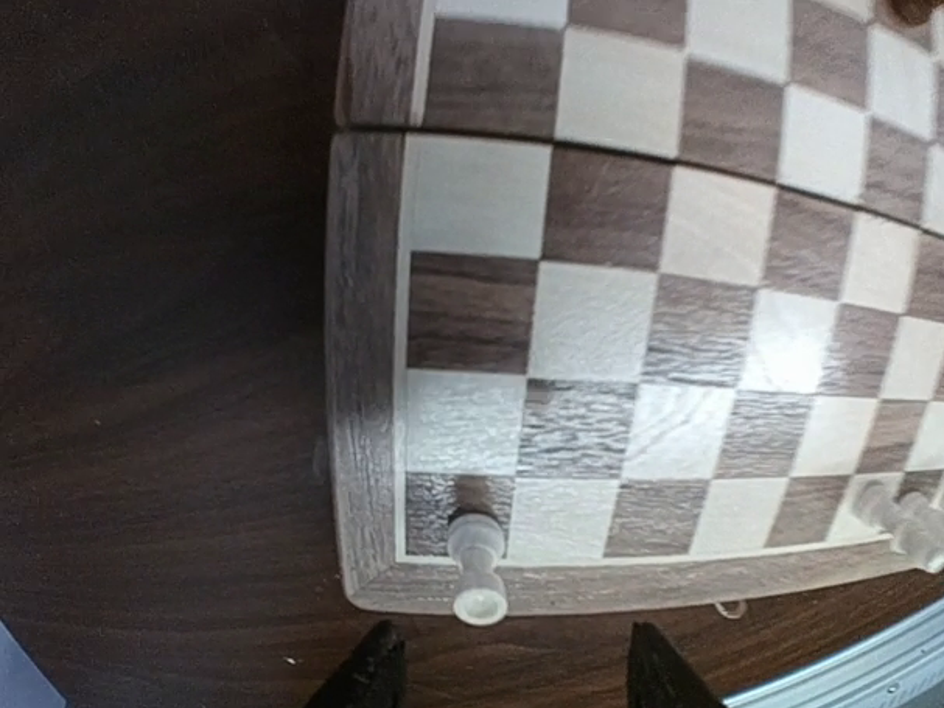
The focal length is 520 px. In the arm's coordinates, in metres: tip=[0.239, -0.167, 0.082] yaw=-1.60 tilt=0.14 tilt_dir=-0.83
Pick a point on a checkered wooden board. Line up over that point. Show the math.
Checkered wooden board: at (664, 361)
Going straight down, the gripper lands at: (498, 498)
Gap right in the image ≈ 0.045 m
Gap up in the image ≈ 0.040 m
Image right, in the arm's axes = (cos(yaw), sin(yaw)) = (cos(-1.60), sin(-1.60)) = (-0.029, -1.000)
Image up, in the arm's axes = (-sin(yaw), cos(yaw)) = (1.000, -0.029)
Move = gap right × image right + gap up × image up = 0.045 × (-0.029, -1.000) + 0.040 × (1.000, -0.029) = (0.039, -0.046) m
Goal = tip + move = (0.239, -0.167) + (0.039, -0.046) = (0.278, -0.213) m
Distance to move = √(0.039² + (-0.046)²) = 0.060 m
Lined up before moving (within 0.02 m)? 0.060 ≥ 0.02, so no
